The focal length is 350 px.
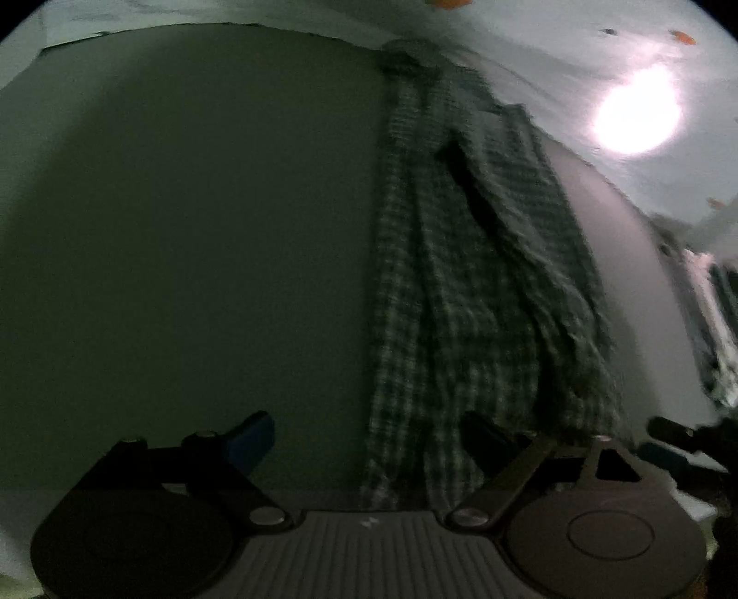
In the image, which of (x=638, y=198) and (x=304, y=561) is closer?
(x=304, y=561)

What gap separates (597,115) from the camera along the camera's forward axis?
1.560ft

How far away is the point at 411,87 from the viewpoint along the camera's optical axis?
364mm

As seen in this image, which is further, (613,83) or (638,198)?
(638,198)

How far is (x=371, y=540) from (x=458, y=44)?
63.3 centimetres

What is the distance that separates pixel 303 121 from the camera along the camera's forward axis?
0.952 feet

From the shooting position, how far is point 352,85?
354 millimetres

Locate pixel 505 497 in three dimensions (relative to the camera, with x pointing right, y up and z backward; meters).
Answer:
(0.029, -0.037, -0.066)

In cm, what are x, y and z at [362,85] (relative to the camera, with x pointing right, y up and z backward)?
(-1.4, 31.6, -36.0)

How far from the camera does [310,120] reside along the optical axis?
293 mm

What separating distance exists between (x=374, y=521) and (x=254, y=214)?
225 millimetres

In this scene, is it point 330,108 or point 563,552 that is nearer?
point 563,552

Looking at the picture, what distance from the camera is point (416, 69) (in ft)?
1.213

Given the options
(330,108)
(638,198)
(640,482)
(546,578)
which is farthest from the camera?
(638,198)

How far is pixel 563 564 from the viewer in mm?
42

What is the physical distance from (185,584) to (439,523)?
1.91 inches

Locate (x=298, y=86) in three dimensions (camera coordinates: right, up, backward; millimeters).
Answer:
(-87, 282, -317)

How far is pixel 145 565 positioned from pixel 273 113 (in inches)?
14.18

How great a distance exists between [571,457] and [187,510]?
98 mm

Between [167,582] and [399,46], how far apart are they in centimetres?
61.0

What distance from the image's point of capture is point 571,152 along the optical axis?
586 millimetres

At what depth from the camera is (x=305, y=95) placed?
312 millimetres

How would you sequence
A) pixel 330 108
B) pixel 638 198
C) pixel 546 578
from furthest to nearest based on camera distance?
1. pixel 638 198
2. pixel 330 108
3. pixel 546 578
